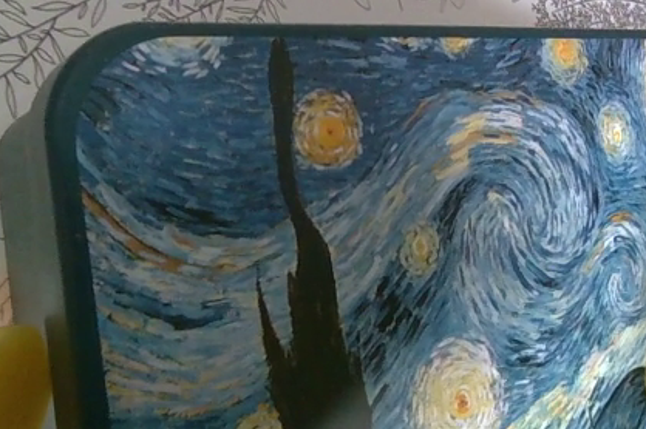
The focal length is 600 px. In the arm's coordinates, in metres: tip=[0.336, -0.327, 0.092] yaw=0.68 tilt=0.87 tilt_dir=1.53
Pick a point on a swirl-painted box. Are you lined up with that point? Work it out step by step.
Swirl-painted box: at (326, 261)
Spot straight below the gripper: (349, 350)
Gap right in the picture ≈ -0.006 m
Gap up in the picture ≈ 0.014 m
Picture right, in the arm's axes = (cos(yaw), sin(yaw)) = (cos(0.68), sin(0.68)) = (0.778, 0.629)
Picture up, in the arm's axes = (-sin(yaw), cos(yaw)) = (-0.629, 0.778)
Move = gap right × picture right + gap up × picture up = -0.006 × (0.778, 0.629) + 0.014 × (-0.629, 0.778) = (-0.013, 0.007) m
Goal = tip + move = (0.336, -0.327) + (-0.013, 0.007) = (0.323, -0.320) m
Distance to move = √((-0.013)² + 0.007²) = 0.015 m
Lined up (within 0.02 m)? 0.015 < 0.02, so yes
